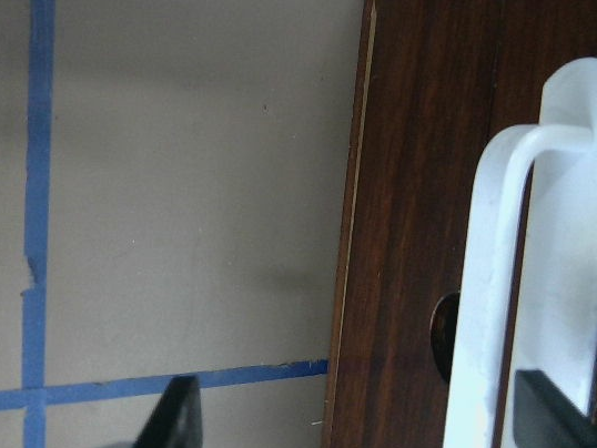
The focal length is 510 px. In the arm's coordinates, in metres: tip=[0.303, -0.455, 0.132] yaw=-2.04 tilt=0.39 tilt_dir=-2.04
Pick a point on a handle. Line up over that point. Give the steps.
Handle: pixel (575, 145)
Where the gripper would land: (244, 279)
Offset right in the picture ≈ 0.058 m
Offset up in the picture ≈ 0.073 m
Picture right, in the arm's axes = (cos(yaw), sin(yaw)) = (cos(-2.04), sin(-2.04)) = (-0.452, -0.892)
Picture up, in the arm's axes = (-sin(yaw), cos(yaw)) = (0.892, -0.452)
Move = offset right * picture right + offset up * picture up = 0.058 * (-0.452, -0.892) + 0.073 * (0.892, -0.452) = (0.039, -0.085) m
New position = tip + move = (0.303, -0.455) + (0.039, -0.085) = (0.342, -0.540) m
Length of the move = sqrt(0.039^2 + (-0.085)^2) = 0.094 m
Lined up before the move (within 0.02 m)? 0.094 >= 0.02, so no
